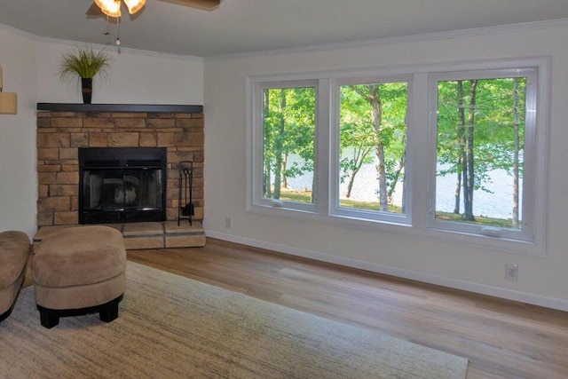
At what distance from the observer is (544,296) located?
331 centimetres

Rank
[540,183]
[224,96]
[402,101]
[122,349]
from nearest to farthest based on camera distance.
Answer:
[122,349] < [540,183] < [402,101] < [224,96]

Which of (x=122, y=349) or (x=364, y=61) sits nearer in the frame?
(x=122, y=349)

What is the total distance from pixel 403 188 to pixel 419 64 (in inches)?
44.9

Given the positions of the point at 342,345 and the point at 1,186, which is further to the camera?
the point at 1,186

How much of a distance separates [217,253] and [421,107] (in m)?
2.56

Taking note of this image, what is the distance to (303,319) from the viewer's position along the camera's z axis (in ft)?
9.75

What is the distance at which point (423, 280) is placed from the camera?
3.85 m

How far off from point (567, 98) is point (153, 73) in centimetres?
418

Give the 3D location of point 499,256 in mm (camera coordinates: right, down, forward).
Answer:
(1772, 555, 3484)

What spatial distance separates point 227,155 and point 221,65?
1079 mm

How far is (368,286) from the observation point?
12.2 ft

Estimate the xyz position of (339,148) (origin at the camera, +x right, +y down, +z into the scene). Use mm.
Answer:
(573, -422, 4375)

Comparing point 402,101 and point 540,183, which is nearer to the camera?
point 540,183

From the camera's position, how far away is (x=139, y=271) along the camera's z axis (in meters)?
3.93

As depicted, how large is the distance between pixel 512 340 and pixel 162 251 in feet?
11.1

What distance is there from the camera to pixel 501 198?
354cm

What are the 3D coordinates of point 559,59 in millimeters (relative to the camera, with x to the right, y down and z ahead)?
(2060, -975, 3164)

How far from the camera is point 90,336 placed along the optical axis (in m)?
2.68

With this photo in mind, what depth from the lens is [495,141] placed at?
11.6ft

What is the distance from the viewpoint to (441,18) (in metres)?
3.21

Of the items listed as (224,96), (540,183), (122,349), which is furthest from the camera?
(224,96)

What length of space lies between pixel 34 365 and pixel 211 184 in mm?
3146
